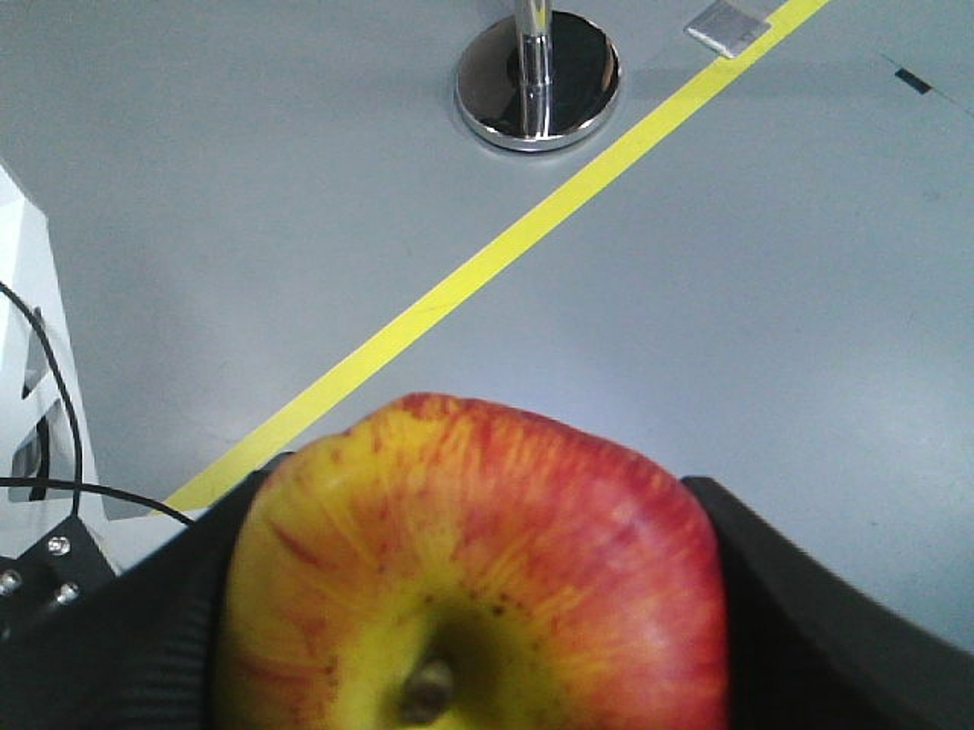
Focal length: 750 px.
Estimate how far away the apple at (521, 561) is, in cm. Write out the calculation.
Real span ≈ 6.1 cm
Opposite edges: (232, 561), (719, 561)
Apparent span = 719 - 232 = 487 px
Distance = focal length × real span / apparent span = 750 × 6.1 / 487 = 9.4 cm
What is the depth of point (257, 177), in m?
1.44
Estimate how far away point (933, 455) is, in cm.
109.9
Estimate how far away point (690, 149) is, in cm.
136.7
